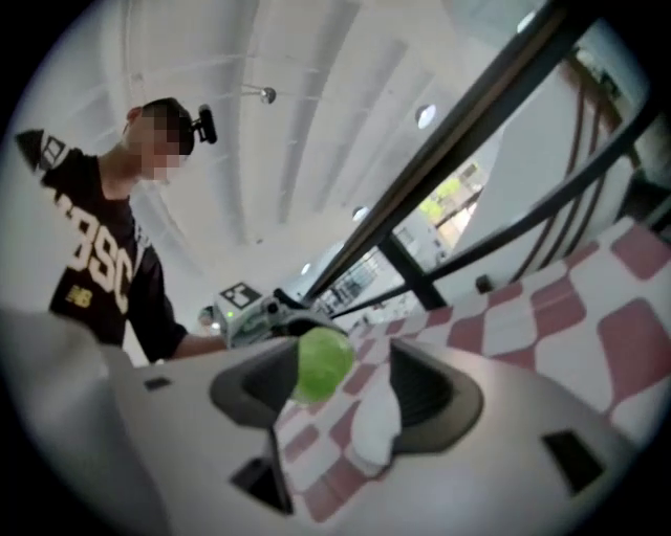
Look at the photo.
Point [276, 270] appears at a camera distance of 5038 mm.
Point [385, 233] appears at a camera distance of 405 mm.
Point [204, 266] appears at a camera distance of 3606 mm.
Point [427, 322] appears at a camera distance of 315 mm.
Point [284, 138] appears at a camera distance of 2570 mm.
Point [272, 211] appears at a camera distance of 4190 mm.
